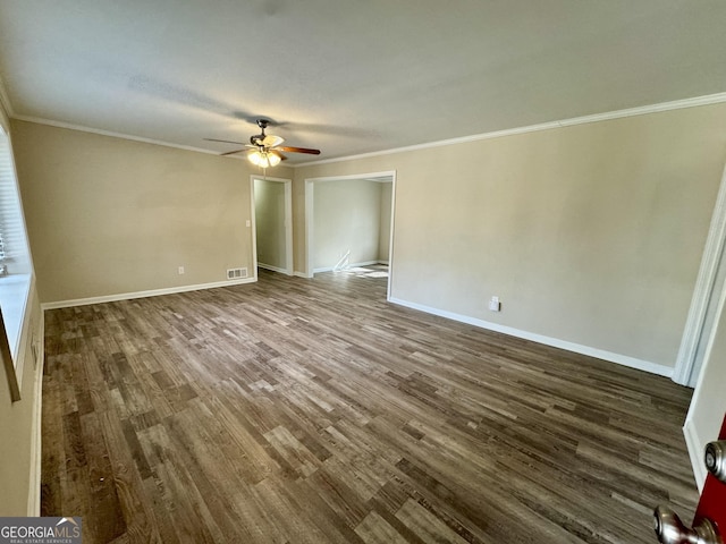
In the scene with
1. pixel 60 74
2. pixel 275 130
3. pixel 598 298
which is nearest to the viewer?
pixel 60 74

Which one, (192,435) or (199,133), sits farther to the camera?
(199,133)

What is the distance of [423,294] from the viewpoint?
4504 mm

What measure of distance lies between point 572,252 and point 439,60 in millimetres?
2448

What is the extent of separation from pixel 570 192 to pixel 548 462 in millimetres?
2676

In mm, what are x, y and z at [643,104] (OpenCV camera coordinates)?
(2517, -1500, 2592)

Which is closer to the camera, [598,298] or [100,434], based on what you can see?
[100,434]

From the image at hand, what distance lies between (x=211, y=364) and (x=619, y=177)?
4.34 meters

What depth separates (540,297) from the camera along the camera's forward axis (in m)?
3.41

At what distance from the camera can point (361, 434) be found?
1.93 metres

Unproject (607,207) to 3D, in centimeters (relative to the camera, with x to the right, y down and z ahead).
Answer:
(247, -65, 292)

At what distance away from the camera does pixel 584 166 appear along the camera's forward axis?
2998 millimetres

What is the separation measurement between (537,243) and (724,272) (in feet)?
4.63

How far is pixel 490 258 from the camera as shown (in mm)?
3752

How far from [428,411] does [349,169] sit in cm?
434

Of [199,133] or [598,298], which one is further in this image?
[199,133]

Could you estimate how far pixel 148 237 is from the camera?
15.2ft

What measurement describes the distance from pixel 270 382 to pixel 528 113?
357cm

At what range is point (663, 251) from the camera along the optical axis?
2701 millimetres

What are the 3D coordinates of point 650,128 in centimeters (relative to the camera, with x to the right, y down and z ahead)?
(264, -132, 266)

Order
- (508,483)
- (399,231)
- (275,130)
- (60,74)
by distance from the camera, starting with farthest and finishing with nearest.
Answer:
1. (399,231)
2. (275,130)
3. (60,74)
4. (508,483)

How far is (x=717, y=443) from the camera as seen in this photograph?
458 mm

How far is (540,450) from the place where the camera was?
185 centimetres
